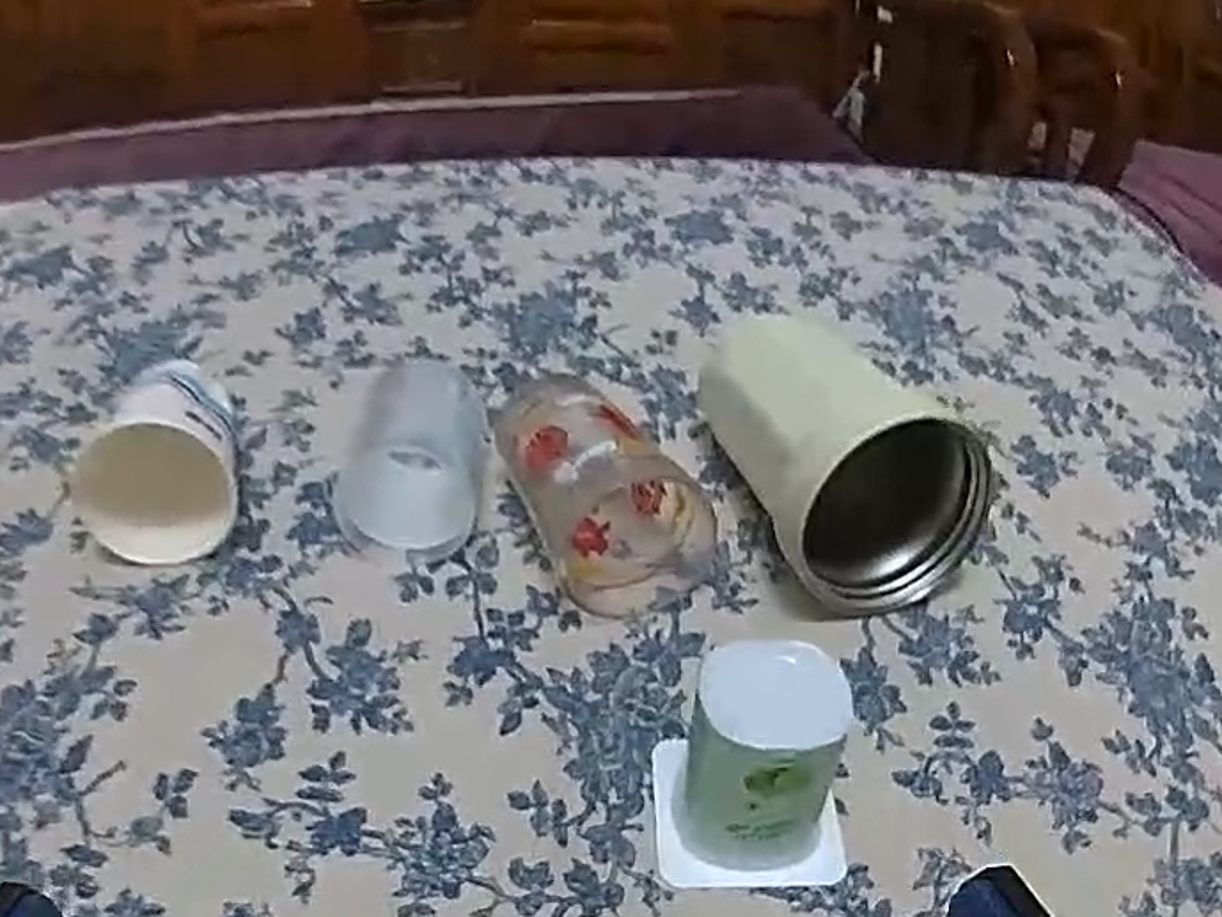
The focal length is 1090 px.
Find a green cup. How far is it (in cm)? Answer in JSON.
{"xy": [772, 715], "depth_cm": 31.3}
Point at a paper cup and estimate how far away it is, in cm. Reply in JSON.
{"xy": [151, 483], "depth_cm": 44.2}
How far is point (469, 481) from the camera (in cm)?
44.3
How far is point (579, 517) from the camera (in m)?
0.402
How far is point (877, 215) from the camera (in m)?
0.772
